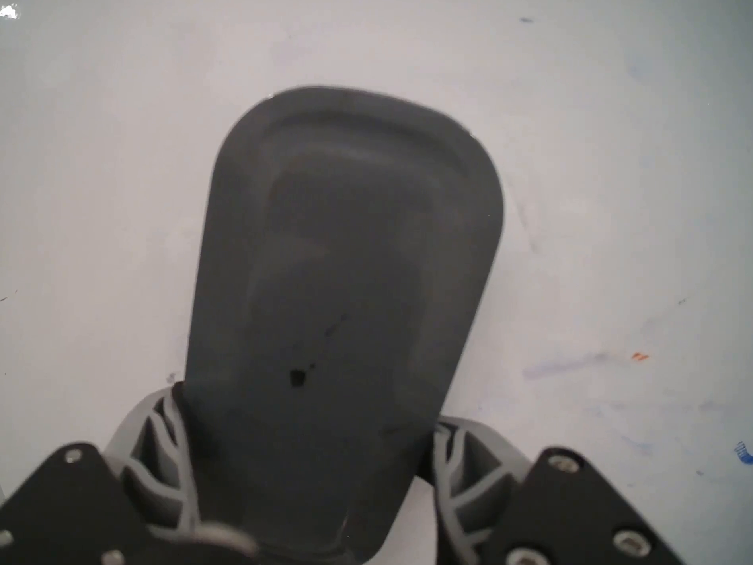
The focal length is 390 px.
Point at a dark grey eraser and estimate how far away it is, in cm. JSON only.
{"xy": [345, 313], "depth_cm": 8.6}
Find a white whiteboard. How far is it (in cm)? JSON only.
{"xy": [587, 115], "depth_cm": 7.9}
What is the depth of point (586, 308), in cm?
9.1
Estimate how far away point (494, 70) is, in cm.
8.0
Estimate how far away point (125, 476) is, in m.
0.071
